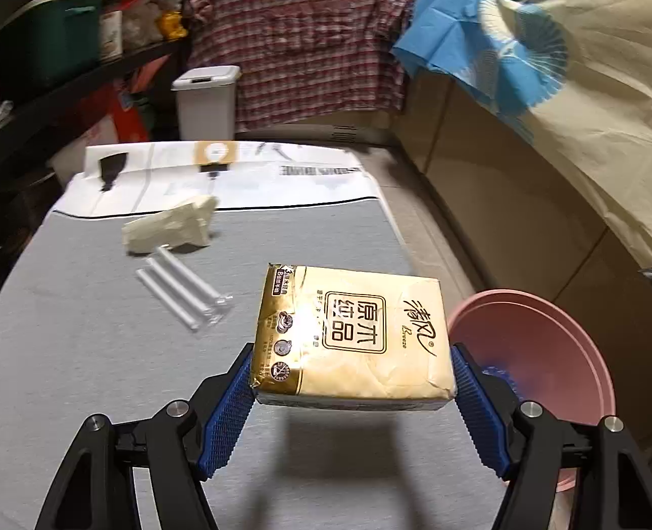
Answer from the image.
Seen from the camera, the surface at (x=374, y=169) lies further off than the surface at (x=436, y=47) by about 19.4 inches.
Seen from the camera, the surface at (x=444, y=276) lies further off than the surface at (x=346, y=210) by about 15.9 inches.
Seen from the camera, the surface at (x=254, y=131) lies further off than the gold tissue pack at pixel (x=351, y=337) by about 41.3 inches.
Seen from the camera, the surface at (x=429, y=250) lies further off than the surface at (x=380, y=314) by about 27.7 inches.
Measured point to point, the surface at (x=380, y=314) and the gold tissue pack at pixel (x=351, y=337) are 0.6 inches apart.
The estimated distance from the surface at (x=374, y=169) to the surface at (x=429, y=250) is 17.7 inches.
